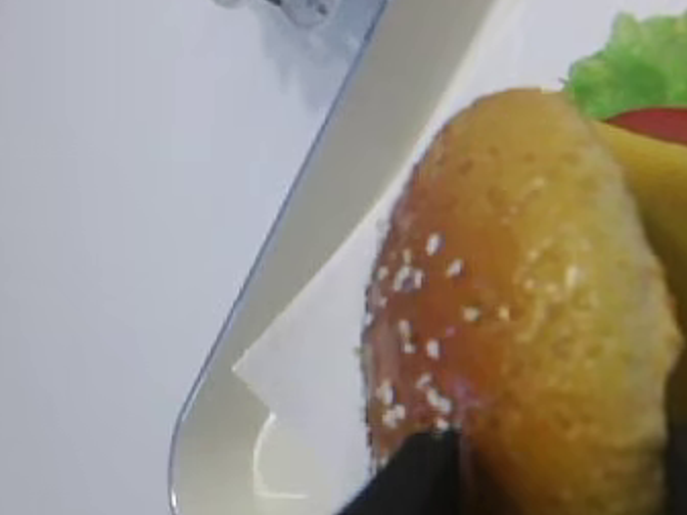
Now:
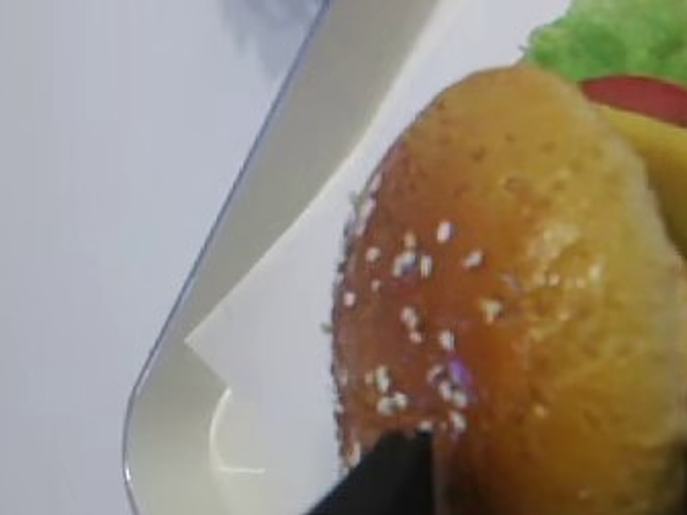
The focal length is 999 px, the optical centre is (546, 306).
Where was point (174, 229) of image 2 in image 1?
[218, 258]
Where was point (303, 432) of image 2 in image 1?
[345, 457]
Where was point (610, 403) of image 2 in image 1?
moved
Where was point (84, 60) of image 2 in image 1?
[131, 93]
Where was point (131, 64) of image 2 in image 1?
[177, 97]
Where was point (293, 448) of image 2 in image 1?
[335, 474]
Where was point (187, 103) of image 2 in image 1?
[231, 134]
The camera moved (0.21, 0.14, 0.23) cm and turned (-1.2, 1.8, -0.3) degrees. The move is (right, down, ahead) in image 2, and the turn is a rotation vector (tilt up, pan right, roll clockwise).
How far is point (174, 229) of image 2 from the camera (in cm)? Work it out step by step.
Match in image 1: (218, 258)
Lens distortion: small
Without the rotation = (218, 258) rotated by (1.2, -1.8, 0.3) degrees = (183, 235)
Parallax in x = 183 − 174 = 9 px, too small to triangulate
Depth by eye ≈ 36.3 cm
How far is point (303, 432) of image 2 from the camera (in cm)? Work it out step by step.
Match in image 1: (345, 457)
Lens distortion: small
Without the rotation = (345, 457) rotated by (1.2, -1.8, 0.3) degrees = (312, 435)
Parallax in x = 312 − 303 = 9 px, too small to triangulate
Depth by eye ≈ 30.5 cm
